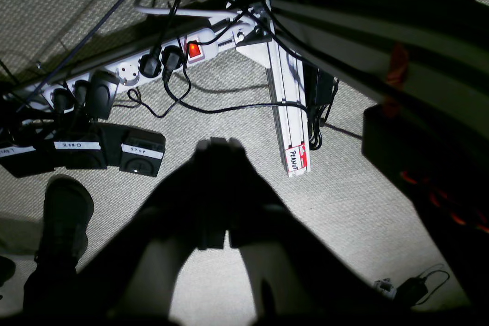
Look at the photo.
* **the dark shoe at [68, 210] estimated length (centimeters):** 22
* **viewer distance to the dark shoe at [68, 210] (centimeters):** 63
